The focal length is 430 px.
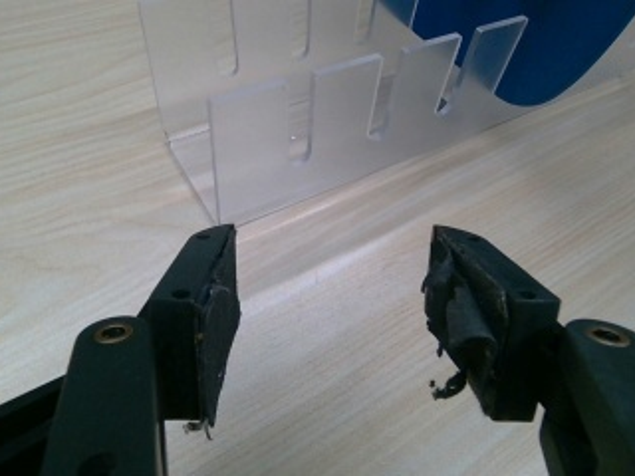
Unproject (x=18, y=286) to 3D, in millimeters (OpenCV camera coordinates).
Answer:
(-112, 18, 155)

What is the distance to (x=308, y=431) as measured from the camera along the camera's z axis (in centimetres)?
13.8

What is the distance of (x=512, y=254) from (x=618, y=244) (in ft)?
0.178

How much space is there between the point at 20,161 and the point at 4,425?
0.563 ft

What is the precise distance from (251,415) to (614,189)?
0.212m

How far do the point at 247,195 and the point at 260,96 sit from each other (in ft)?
0.147

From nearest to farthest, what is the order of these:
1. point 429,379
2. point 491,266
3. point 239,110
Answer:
point 491,266 → point 239,110 → point 429,379

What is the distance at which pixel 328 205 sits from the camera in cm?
19.7

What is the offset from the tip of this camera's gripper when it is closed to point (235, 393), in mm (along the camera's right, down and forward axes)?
(-32, 44, 28)

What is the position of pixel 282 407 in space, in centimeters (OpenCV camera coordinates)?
(-1.2, 5.6, 14.1)

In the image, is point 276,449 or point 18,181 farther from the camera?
point 18,181

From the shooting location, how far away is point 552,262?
0.193 m

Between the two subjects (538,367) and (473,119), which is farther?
(473,119)

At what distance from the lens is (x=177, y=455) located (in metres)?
0.129

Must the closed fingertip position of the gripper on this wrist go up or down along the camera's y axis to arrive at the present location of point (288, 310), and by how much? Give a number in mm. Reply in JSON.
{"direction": "down", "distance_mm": 20}

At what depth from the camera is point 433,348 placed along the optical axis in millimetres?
161

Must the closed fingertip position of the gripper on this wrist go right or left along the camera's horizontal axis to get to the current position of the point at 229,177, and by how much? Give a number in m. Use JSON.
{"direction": "left", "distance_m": 0.036}

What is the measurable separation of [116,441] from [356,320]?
4.79 inches

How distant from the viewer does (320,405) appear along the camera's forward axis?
14.3cm

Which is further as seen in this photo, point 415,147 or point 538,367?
point 415,147

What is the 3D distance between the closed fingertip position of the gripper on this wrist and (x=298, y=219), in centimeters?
7.9

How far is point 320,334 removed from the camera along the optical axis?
0.522ft

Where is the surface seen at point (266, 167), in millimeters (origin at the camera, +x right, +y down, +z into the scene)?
(-19, -26, 161)

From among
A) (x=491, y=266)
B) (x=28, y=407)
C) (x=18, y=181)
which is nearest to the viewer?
(x=28, y=407)

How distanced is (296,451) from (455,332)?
77 millimetres

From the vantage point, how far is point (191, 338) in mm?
72

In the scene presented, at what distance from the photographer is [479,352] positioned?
0.081 metres
